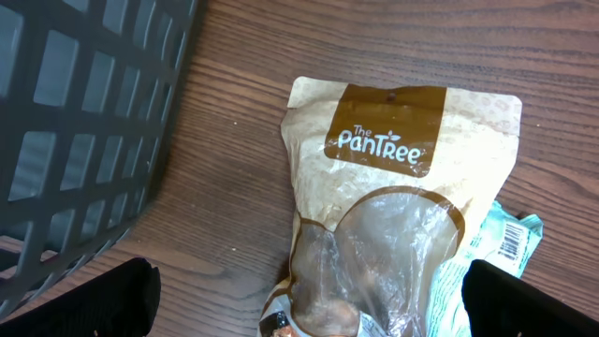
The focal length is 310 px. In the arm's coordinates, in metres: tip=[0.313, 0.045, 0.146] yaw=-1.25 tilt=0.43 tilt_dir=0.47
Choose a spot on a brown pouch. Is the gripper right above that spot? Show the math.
Brown pouch: pixel (402, 168)
Spot straight below the gripper: (309, 214)
Error right in the image ≈ 0.059 m
Error up in the image ≈ 0.032 m
Image right, in the arm's axes = (cos(yaw), sin(yaw)) = (cos(-1.25), sin(-1.25)) = (0.315, -0.949)
Image up, in the arm's axes = (-sin(yaw), cos(yaw)) = (0.949, 0.315)
Move = error right × image right + error up × image up = 0.059 × (0.315, -0.949) + 0.032 × (0.949, 0.315) = (0.049, -0.046) m
Goal = tip + move = (0.313, 0.045) + (0.049, -0.046) = (0.362, -0.001) m
Distance to move = √(0.049² + (-0.046)²) = 0.067 m
Lined up (within 0.02 m)? 0.067 ≥ 0.02, so no
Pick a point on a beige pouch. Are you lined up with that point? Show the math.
Beige pouch: pixel (402, 188)
Spot straight below the gripper: (309, 214)
Error right in the image ≈ 0.059 m
Error up in the image ≈ 0.019 m
Image right, in the arm's axes = (cos(yaw), sin(yaw)) = (cos(-1.25), sin(-1.25)) = (0.315, -0.949)
Image up, in the arm's axes = (-sin(yaw), cos(yaw)) = (0.949, 0.315)
Move = error right × image right + error up × image up = 0.059 × (0.315, -0.949) + 0.019 × (0.949, 0.315) = (0.037, -0.050) m
Goal = tip + move = (0.313, 0.045) + (0.037, -0.050) = (0.350, -0.005) m
Distance to move = √(0.037² + (-0.050)²) = 0.062 m
Lined up (within 0.02 m)? 0.062 ≥ 0.02, so no
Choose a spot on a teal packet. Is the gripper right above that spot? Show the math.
Teal packet: pixel (514, 238)
Spot straight below the gripper: (309, 214)
Error right in the image ≈ 0.146 m
Error up in the image ≈ -0.017 m
Image right, in the arm's axes = (cos(yaw), sin(yaw)) = (cos(-1.25), sin(-1.25)) = (0.315, -0.949)
Image up, in the arm's axes = (-sin(yaw), cos(yaw)) = (0.949, 0.315)
Move = error right × image right + error up × image up = 0.146 × (0.315, -0.949) + (-0.017) × (0.949, 0.315) = (0.030, -0.144) m
Goal = tip + move = (0.313, 0.045) + (0.030, -0.144) = (0.343, -0.099) m
Distance to move = √(0.030² + (-0.144)²) = 0.147 m
Lined up (within 0.02 m)? 0.147 ≥ 0.02, so no
